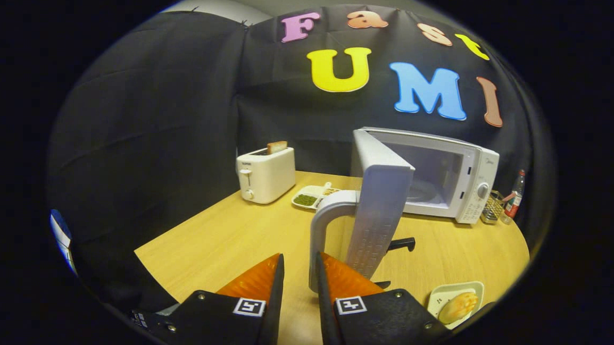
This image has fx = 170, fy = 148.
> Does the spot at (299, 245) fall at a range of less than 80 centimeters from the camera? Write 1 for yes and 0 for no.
1
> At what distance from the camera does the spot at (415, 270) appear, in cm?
22.4 centimeters
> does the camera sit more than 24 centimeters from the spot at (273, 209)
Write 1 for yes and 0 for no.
1
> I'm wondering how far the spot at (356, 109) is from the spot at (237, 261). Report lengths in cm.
76.2 centimeters
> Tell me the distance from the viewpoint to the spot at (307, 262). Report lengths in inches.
11.3 inches
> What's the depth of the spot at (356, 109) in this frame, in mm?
706 millimeters
